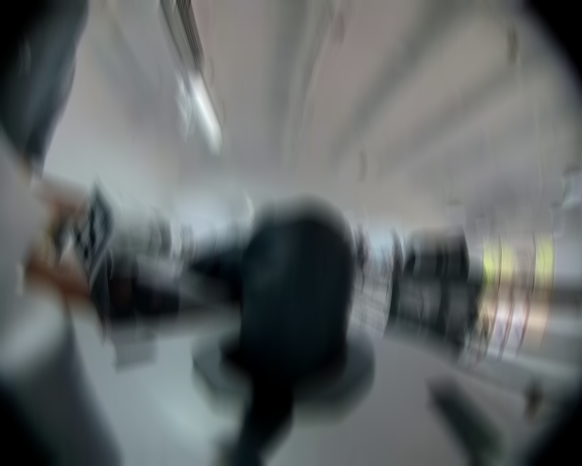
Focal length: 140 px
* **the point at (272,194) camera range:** 341 centimetres
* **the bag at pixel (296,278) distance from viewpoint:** 7 centimetres
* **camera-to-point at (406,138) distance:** 236 centimetres
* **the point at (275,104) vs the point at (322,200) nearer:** the point at (275,104)
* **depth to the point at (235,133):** 262 centimetres
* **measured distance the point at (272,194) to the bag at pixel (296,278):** 350 centimetres
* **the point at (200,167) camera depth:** 321 centimetres
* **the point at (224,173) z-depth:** 329 centimetres
